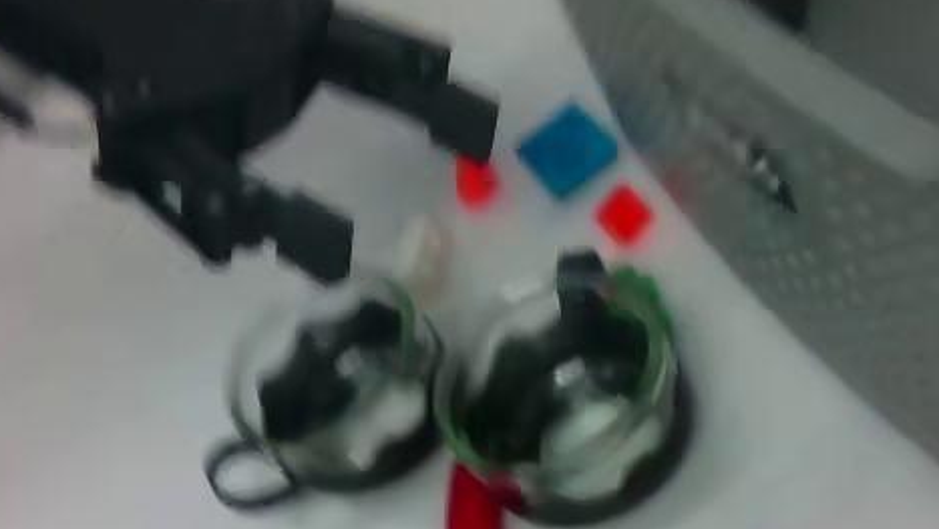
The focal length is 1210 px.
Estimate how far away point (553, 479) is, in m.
0.363
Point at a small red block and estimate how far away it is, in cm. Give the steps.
Location: (624, 216)
Edge pixels: (607, 199), (642, 234)
Span in pixels = sqrt((642 - 607)^2 + (234 - 199)^2) = 49 px
True span: about 1.9 cm
Depth = focal length * true span / span in pixels = 1210 * 1.9 / 49 = 46.9 cm
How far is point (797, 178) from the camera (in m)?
0.289
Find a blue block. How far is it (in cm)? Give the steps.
Location: (572, 149)
Edge pixels: (537, 178), (598, 126)
Span in pixels = sqrt((598 - 537)^2 + (178 - 126)^2) = 80 px
True span: about 3.1 cm
Depth = focal length * true span / span in pixels = 1210 * 3.1 / 80 = 46.9 cm
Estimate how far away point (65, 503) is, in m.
0.512
